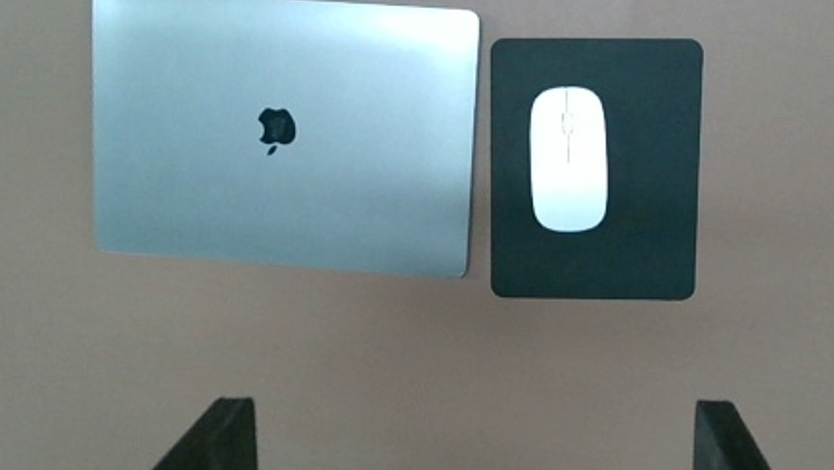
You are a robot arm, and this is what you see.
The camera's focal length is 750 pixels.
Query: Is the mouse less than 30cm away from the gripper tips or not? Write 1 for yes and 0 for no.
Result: 0
